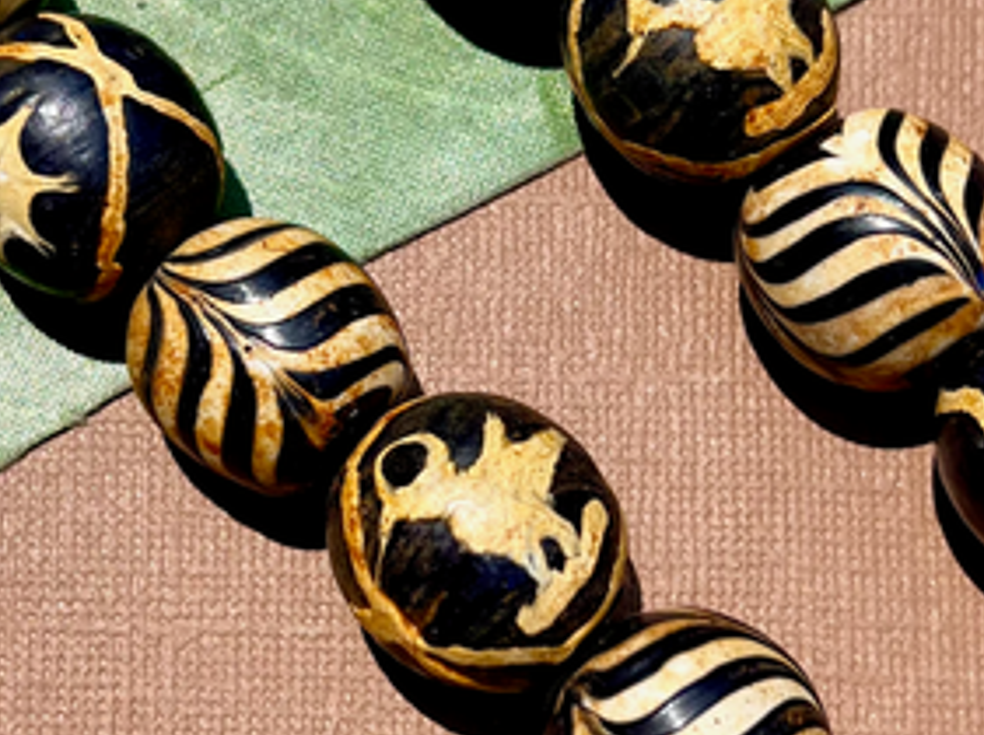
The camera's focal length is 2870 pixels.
Is the oval bone bead at (474, 540)'s width bigger than 0.01 meters?
Options: No | Yes
Yes

What depth does the camera see the oval bone bead at (474, 540) at?
Options: 0.211 meters | 0.107 meters
0.211 meters

